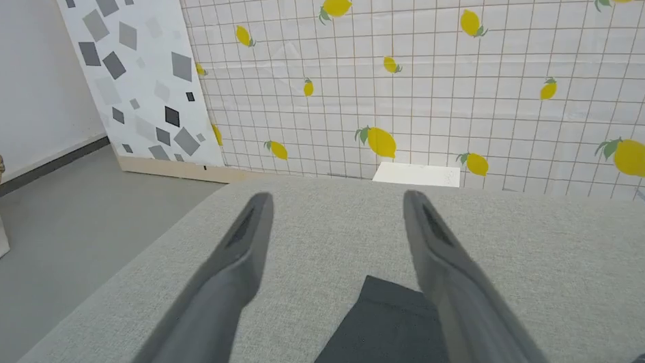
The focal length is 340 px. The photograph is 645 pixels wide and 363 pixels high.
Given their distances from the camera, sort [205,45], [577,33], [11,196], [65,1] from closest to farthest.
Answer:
[577,33] < [205,45] < [65,1] < [11,196]

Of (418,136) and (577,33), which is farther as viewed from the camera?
(418,136)

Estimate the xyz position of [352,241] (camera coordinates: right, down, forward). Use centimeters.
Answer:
(2.9, 6.2, 34.5)

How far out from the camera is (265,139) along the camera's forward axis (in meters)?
1.119

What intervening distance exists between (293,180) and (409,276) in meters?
0.257

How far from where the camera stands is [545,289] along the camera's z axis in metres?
0.259

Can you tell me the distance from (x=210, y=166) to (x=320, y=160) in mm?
456

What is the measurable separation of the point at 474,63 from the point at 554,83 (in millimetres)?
184

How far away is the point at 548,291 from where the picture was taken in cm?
25.7

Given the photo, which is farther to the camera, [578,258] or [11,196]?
[11,196]

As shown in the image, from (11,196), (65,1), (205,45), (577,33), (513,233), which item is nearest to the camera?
(513,233)

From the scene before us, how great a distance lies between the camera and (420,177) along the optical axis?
0.905 metres

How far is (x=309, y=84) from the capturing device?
37.99 inches

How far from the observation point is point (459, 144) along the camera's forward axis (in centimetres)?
89.9

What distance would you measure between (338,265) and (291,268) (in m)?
0.045

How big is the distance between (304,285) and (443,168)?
735 millimetres

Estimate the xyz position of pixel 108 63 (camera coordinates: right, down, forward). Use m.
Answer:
(-0.771, -0.426, 1.187)

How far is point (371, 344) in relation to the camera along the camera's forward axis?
0.785ft

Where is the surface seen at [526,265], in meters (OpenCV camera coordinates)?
(0.173, 0.072, 0.284)

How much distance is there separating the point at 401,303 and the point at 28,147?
1.879 meters

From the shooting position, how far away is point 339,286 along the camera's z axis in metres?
0.292

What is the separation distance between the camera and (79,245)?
104.2 centimetres

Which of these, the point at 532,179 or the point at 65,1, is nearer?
the point at 532,179
